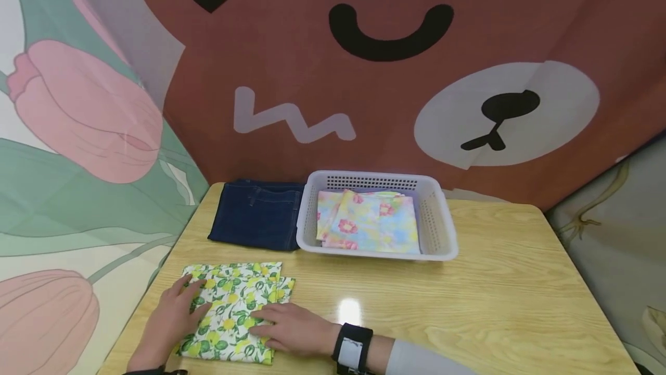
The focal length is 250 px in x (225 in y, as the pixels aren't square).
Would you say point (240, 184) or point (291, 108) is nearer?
point (291, 108)

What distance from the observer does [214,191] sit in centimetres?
75.1

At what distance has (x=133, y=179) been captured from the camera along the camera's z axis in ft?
1.617

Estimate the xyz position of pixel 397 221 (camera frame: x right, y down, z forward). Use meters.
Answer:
(0.166, 0.092, 0.613)

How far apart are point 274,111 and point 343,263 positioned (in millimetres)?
428

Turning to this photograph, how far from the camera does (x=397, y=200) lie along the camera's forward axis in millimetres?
646

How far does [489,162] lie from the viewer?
59.3 centimetres

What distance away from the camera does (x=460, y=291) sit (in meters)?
0.555

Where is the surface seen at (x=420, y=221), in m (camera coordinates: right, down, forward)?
(0.244, 0.100, 0.664)

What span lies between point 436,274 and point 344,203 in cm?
28.8

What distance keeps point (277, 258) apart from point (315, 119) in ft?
1.241

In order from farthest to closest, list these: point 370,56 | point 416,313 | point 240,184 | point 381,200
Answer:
point 240,184, point 381,200, point 416,313, point 370,56

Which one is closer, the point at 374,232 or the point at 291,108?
the point at 291,108

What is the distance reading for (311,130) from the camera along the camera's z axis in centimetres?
56.5

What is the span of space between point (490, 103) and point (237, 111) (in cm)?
52.8

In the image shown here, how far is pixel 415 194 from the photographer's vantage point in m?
0.674

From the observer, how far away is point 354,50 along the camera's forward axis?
408 millimetres

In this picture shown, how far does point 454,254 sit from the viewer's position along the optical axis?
520mm

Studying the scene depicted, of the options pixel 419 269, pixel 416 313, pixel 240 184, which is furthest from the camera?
pixel 240 184

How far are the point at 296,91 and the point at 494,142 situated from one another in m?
0.450

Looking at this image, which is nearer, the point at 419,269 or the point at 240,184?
the point at 419,269

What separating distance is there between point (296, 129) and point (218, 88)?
0.183m

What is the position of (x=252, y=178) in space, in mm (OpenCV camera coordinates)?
(-246, -33, 773)
